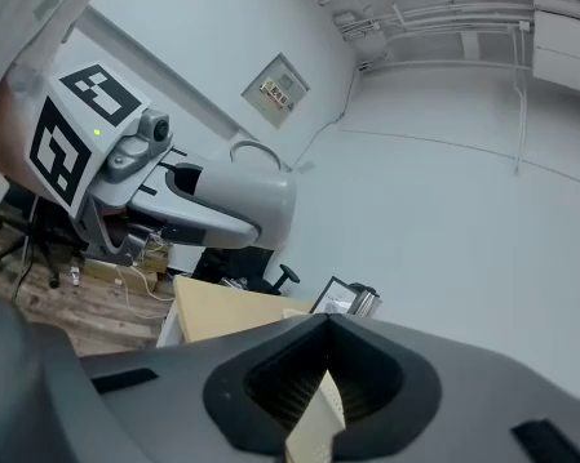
Along the camera's viewing axis, the spot at pixel (315, 54) is 146cm out.
The spot at pixel (450, 272) is at a depth of 82cm.
From where the picture was taken, the spot at pixel (461, 185) is about 89cm away.
Between the spot at pixel (439, 155) and the spot at pixel (390, 56), the one that comes first in depth is the spot at pixel (439, 155).
The depth of the spot at pixel (435, 172) is 102cm.
From the viewpoint of this photo, the spot at pixel (314, 94) is 165cm away.
